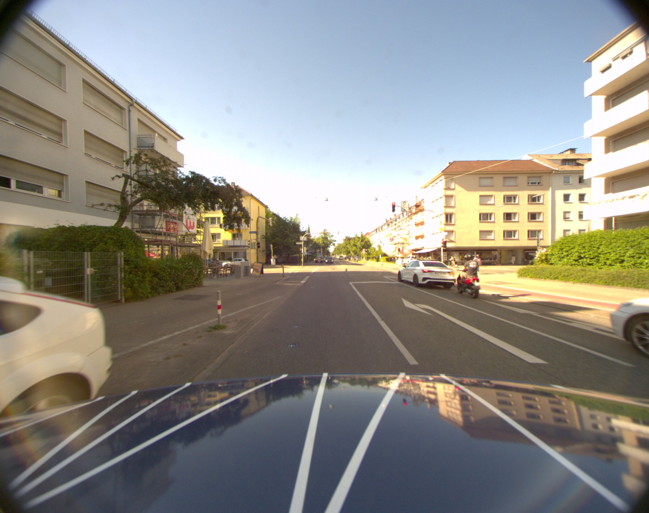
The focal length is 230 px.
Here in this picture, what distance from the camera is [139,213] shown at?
49.1 feet

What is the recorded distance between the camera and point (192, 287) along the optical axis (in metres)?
10.3

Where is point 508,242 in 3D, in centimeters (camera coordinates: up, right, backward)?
(261, 2842, -3548)

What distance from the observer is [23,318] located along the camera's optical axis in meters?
1.72

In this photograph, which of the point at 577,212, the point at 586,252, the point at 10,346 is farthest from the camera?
the point at 577,212

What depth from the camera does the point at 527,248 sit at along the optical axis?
35537 mm

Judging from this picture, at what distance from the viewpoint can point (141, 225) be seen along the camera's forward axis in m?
14.9

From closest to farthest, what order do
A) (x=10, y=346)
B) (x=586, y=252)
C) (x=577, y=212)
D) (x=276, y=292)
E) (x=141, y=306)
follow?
(x=10, y=346) → (x=141, y=306) → (x=276, y=292) → (x=586, y=252) → (x=577, y=212)

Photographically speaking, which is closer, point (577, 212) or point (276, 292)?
point (276, 292)

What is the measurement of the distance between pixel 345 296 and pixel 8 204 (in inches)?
575

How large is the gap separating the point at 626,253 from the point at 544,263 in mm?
5144

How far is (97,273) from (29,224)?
7509mm

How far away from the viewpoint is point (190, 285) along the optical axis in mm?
10188

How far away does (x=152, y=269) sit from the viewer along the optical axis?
8.03m

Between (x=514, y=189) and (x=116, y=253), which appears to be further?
(x=514, y=189)

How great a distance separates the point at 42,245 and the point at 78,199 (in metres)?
7.08

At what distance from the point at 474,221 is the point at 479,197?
12.6ft

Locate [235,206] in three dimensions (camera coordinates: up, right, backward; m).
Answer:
(2.50, -4.26, -10.79)

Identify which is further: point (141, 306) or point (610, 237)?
point (610, 237)

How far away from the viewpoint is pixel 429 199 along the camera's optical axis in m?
41.1

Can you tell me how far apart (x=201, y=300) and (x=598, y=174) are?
78.7ft

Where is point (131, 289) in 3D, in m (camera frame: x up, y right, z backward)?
(-0.96, -6.07, -7.10)

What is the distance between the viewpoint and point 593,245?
12.5 m
